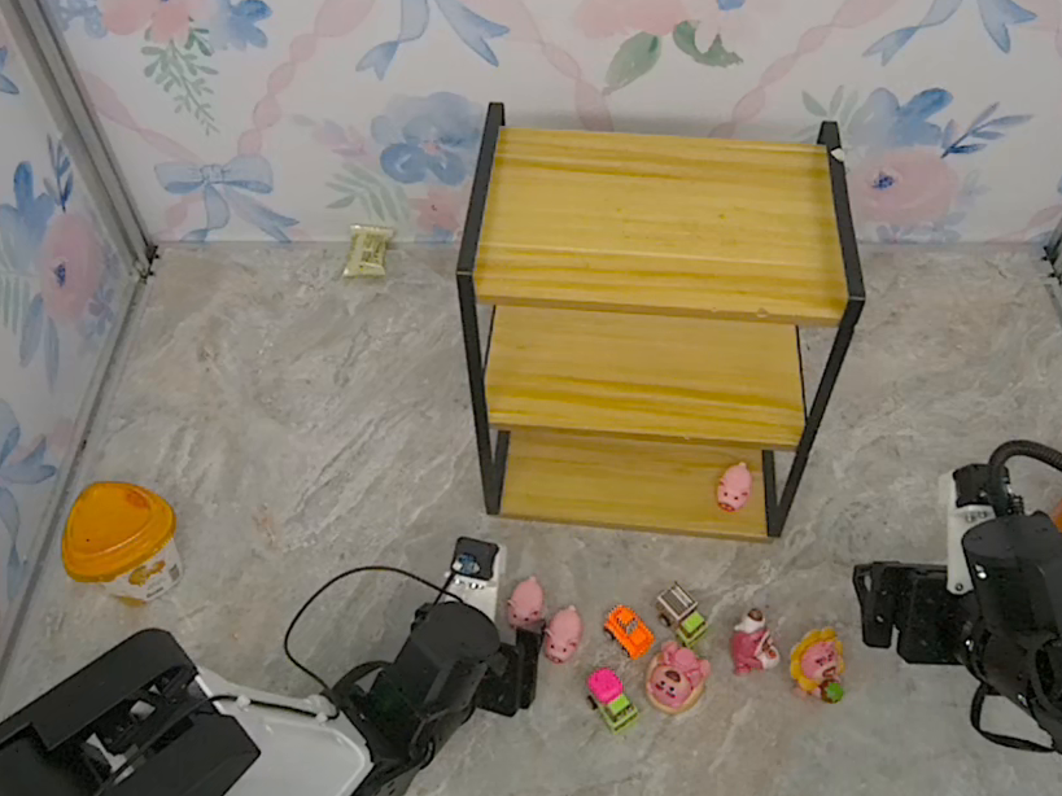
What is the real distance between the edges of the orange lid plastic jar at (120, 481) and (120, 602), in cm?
11.0
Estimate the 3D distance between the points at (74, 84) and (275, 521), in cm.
52.4
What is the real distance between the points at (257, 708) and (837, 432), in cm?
70.9
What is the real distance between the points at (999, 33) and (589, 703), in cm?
80.7
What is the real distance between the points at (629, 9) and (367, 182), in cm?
38.2
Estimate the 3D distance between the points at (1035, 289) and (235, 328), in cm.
97.4
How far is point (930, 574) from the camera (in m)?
0.69
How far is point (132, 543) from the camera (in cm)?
85.2
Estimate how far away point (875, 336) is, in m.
1.14
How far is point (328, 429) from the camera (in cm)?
106.1
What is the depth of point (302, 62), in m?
1.06
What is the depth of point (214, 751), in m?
0.47
